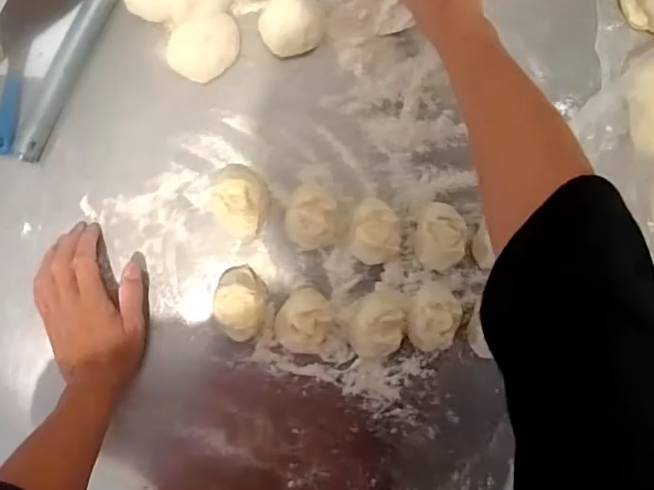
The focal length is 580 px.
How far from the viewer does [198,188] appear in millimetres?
495

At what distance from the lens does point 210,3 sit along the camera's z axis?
0.46m

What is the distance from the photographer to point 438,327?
50.1 centimetres

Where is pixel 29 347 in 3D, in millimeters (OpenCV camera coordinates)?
(-273, 102, 485)

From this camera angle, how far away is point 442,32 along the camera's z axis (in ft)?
1.31

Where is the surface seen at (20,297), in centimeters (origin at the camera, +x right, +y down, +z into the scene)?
(-28.2, 5.4, 48.5)

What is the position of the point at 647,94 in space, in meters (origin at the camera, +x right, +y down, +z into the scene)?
(0.339, -0.142, 0.521)

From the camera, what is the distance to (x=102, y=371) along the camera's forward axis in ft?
1.45

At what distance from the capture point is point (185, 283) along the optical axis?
504 mm

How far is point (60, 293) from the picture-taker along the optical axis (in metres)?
0.45

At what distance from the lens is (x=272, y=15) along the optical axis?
0.48 m

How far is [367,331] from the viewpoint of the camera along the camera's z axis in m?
0.49
